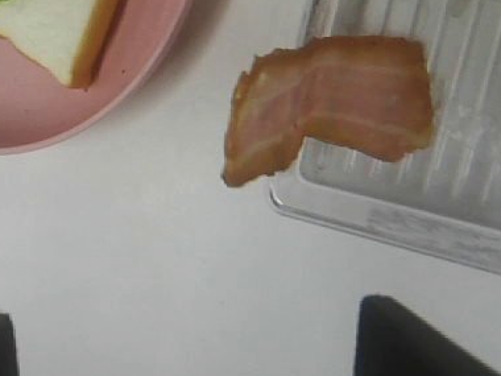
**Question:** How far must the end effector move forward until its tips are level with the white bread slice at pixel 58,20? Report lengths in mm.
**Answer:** 193 millimeters ahead.

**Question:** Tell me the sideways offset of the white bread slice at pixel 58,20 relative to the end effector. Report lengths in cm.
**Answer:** Approximately 4.6 centimeters left.

